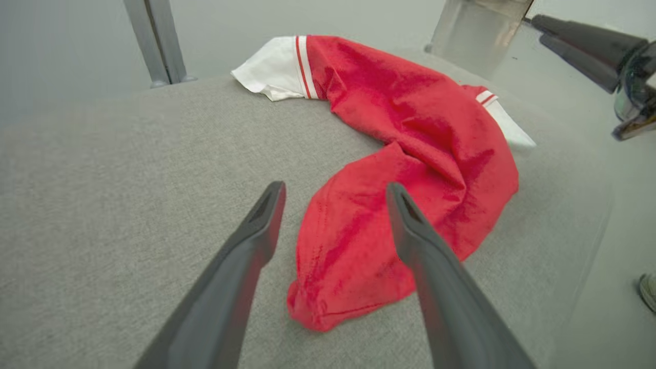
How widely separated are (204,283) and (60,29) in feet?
2.061

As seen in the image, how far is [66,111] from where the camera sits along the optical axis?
0.259 meters

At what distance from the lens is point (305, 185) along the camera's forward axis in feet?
0.733

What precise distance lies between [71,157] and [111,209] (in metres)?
0.082

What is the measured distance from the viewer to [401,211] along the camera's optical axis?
87 mm

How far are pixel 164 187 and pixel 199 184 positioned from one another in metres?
0.026

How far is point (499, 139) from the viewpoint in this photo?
214mm

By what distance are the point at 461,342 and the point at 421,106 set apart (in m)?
0.247

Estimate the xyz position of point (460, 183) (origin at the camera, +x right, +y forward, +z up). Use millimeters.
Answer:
(112, 210, -6)

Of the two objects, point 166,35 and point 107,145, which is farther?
point 166,35

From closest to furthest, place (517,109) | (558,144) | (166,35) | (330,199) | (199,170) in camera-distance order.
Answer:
1. (330,199)
2. (199,170)
3. (558,144)
4. (517,109)
5. (166,35)

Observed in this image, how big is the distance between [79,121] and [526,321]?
44.4 cm

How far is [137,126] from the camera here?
9.86 inches

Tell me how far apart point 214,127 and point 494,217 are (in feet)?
0.896

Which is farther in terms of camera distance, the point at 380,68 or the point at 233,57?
the point at 233,57

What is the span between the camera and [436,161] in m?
0.221

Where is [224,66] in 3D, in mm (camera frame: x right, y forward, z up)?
(-259, 628, 276)

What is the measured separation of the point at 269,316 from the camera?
152mm

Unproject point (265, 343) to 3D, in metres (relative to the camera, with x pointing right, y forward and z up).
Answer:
(-0.036, 0.143, -0.097)

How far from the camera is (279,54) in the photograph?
0.999ft

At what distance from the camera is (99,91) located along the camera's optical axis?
1.648 ft

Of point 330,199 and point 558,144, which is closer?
point 330,199

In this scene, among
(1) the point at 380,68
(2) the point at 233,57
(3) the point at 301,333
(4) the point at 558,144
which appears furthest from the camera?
(2) the point at 233,57
